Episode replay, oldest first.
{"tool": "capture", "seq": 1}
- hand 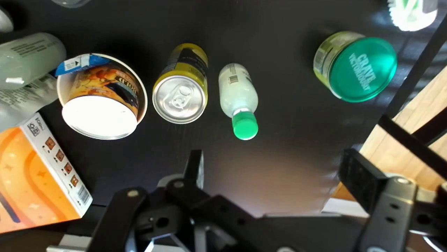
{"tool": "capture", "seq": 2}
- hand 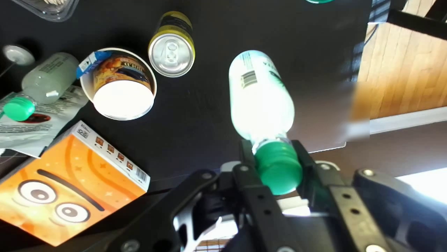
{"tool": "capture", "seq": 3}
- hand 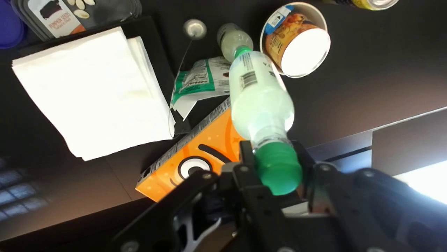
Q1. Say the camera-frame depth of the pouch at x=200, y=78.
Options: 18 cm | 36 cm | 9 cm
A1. 36 cm

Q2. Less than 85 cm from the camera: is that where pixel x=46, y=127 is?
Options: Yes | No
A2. Yes

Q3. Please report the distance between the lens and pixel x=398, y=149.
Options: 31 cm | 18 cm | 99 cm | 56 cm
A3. 99 cm

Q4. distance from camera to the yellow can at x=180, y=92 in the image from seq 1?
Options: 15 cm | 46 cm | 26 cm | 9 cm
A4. 26 cm

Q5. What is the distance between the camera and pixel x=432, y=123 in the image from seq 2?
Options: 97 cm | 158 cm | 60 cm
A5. 158 cm

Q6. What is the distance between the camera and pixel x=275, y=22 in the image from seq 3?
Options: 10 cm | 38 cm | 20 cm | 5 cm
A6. 38 cm

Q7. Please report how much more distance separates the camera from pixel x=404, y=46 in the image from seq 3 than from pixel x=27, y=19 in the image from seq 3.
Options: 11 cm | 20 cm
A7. 11 cm

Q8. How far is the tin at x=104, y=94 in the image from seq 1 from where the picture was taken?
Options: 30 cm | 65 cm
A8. 30 cm

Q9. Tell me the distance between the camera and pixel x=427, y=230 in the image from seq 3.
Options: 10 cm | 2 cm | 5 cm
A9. 10 cm

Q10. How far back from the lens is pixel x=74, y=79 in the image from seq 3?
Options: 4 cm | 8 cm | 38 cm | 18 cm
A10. 38 cm

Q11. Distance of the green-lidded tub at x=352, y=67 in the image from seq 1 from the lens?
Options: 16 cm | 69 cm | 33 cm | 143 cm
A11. 33 cm

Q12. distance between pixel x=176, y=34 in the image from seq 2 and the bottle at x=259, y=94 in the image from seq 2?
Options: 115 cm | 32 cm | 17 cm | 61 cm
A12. 17 cm

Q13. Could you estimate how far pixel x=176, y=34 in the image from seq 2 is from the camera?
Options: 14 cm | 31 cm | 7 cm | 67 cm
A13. 31 cm

